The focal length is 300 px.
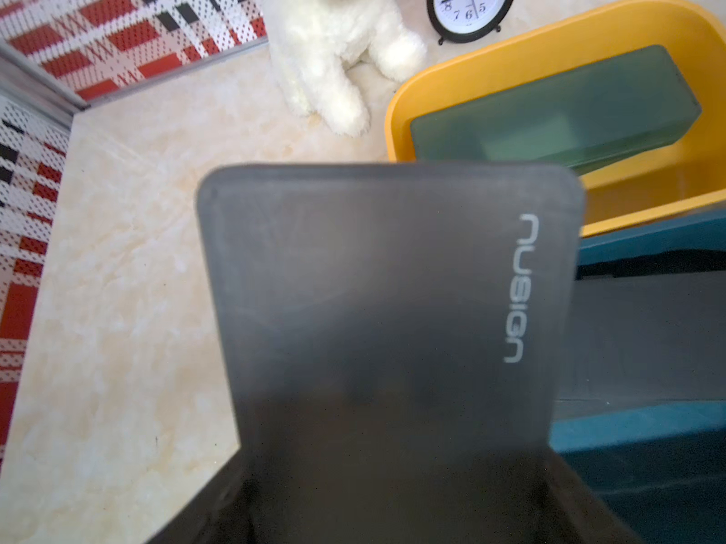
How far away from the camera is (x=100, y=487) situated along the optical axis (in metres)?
0.312

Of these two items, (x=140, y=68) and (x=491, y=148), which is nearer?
(x=491, y=148)

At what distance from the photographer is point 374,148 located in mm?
322

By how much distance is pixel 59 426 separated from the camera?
13.58 inches

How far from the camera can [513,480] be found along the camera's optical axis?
0.214 ft

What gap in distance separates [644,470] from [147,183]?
551mm

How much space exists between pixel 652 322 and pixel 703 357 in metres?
0.028

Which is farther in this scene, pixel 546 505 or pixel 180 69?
pixel 180 69

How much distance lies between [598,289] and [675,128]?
12.7cm

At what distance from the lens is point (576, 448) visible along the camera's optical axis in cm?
20.3

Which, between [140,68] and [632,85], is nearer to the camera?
[632,85]

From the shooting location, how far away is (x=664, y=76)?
19.9 centimetres

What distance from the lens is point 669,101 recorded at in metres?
0.194

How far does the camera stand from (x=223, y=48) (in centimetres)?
46.7

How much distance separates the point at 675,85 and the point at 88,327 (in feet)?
1.906

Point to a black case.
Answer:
[388,292]

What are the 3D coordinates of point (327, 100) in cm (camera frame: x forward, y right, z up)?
(30.5, -3.3, 15.9)

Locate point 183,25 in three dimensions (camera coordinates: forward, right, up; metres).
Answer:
(0.441, -0.245, 0.318)
